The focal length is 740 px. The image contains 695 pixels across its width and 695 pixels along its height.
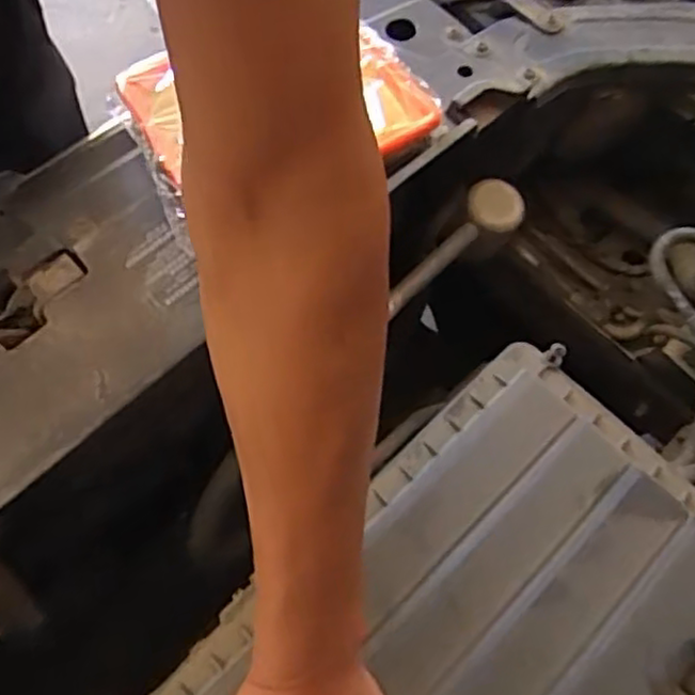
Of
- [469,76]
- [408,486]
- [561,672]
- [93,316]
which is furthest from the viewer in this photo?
[469,76]

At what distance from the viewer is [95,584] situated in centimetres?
81.1

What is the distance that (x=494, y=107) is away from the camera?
0.592 meters

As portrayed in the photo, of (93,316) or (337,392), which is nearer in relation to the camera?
(337,392)

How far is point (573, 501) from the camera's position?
0.469 m

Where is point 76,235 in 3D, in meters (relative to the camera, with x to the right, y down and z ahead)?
(-0.216, -0.089, 0.580)

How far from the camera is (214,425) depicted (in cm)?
79.8

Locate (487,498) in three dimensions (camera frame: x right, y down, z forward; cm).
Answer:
(8.6, 9.2, 47.4)

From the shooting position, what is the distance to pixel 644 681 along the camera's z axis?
16.93 inches

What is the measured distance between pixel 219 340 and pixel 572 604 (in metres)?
0.262

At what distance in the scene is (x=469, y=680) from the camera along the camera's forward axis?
1.421 ft

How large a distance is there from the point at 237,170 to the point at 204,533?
1.365ft

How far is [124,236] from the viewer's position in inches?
22.75

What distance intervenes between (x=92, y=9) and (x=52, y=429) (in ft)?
4.060

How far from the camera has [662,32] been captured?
63.4 cm

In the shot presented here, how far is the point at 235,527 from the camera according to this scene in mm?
618

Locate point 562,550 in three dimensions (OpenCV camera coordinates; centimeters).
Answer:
(12.5, 11.8, 45.3)

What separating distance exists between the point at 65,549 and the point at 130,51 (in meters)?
1.095

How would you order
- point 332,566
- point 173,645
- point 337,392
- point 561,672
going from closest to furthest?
1. point 337,392
2. point 332,566
3. point 561,672
4. point 173,645

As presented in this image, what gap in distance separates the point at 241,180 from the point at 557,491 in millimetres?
299

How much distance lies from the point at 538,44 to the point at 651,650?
0.484 metres

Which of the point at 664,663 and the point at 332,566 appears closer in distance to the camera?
the point at 332,566
